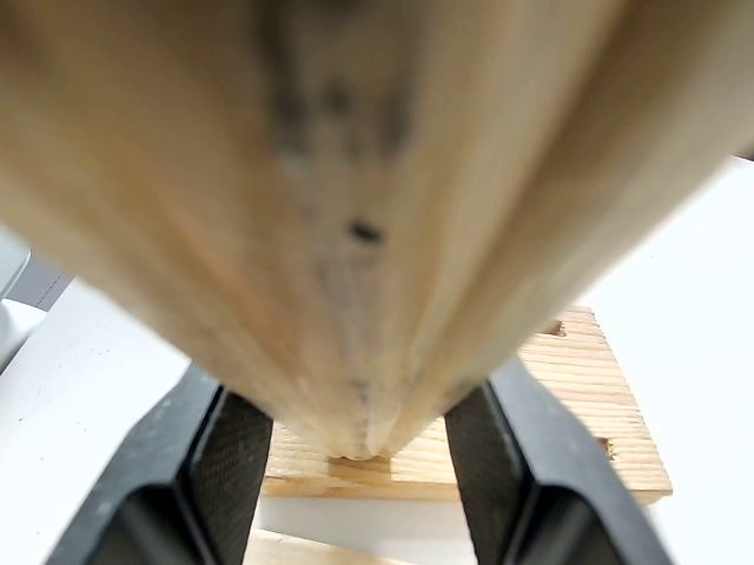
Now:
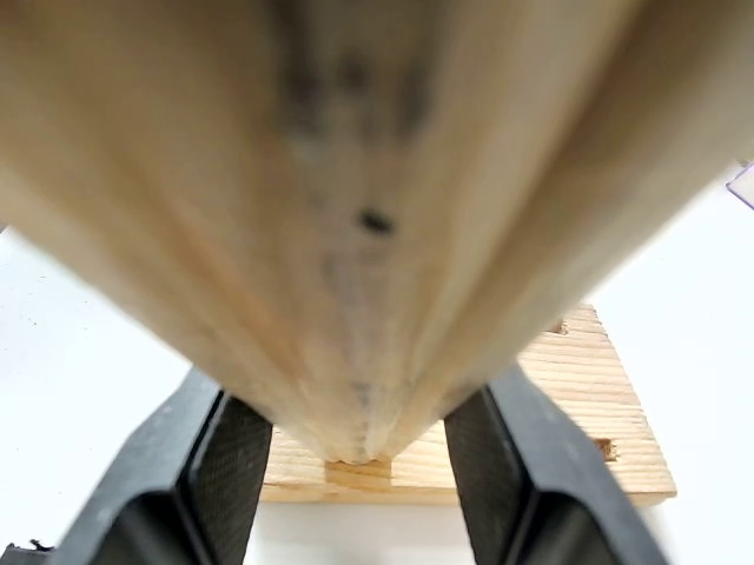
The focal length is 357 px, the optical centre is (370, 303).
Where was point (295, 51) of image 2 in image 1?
on the gripper
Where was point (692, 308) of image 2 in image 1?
out of view
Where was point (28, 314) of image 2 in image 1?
hidden
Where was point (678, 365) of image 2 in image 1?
[745, 410]
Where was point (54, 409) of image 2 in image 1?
[163, 387]
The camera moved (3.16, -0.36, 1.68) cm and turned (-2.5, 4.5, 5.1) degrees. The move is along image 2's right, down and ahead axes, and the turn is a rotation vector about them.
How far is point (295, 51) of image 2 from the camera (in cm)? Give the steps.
Match in image 1: it moves with the camera, so can't triangulate
Depth ≈ 2.6 cm
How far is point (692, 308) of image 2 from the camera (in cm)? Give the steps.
Match in image 1: out of view, so can't triangulate
Depth ≈ 29.6 cm
